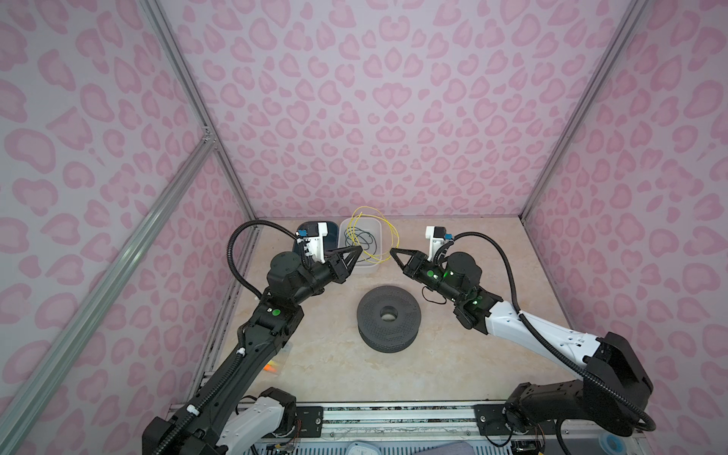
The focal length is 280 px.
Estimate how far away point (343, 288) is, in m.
1.020
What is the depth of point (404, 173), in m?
1.099
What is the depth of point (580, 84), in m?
0.856
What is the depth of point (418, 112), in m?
0.931
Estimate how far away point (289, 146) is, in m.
1.006
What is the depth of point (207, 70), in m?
0.823
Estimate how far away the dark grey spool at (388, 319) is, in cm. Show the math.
Real size: about 20.1 cm
Edges: (356, 319), (421, 319)
Size in pixels = 421 - 356 = 65 px
Distance from the camera = focal length * real size / size in pixels = 280 * 20.1 / 65 = 86.6 cm
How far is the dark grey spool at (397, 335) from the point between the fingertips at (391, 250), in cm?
27.1
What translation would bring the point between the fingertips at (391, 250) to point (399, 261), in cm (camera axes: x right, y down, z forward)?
1.8, 2.9, -2.7
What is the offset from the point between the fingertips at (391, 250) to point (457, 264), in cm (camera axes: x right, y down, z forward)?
12.5, 2.6, -15.7
